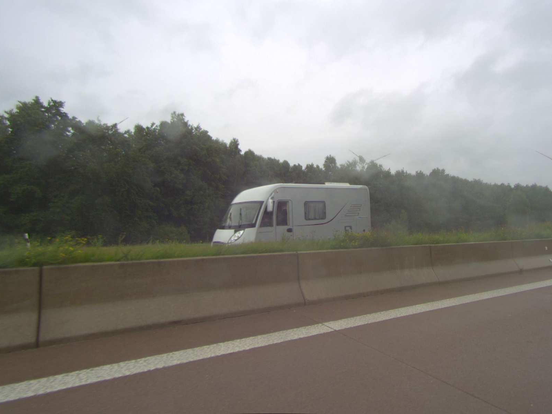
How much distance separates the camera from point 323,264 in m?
5.86

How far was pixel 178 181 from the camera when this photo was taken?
158ft

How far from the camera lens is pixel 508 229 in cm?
1017

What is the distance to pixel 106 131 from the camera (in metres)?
42.3

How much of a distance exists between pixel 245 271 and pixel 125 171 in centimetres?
3918

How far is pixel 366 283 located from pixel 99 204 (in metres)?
38.7

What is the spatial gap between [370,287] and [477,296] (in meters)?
1.88

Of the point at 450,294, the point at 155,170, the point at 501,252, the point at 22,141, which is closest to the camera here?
the point at 450,294

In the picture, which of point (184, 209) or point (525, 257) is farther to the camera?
point (184, 209)

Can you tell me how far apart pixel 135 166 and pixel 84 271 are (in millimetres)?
39926

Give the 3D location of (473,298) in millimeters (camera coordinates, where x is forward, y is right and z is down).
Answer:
(5927, 3463, 1547)

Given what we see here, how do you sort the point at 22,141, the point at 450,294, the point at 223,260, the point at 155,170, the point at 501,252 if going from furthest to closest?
the point at 155,170 > the point at 22,141 > the point at 501,252 > the point at 450,294 > the point at 223,260

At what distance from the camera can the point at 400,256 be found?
690 centimetres

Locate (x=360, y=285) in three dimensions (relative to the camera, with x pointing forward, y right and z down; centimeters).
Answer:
(614, 153, 136)

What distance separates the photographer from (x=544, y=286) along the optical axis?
692 cm

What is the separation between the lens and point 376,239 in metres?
6.82

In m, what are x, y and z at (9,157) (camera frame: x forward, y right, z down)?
(37.56, -29.35, -5.20)

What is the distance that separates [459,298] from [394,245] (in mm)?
1484

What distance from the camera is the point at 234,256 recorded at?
5.08 m

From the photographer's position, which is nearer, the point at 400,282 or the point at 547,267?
the point at 400,282

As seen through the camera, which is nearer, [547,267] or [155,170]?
[547,267]

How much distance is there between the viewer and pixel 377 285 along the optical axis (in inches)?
249

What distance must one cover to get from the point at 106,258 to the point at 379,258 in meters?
4.70
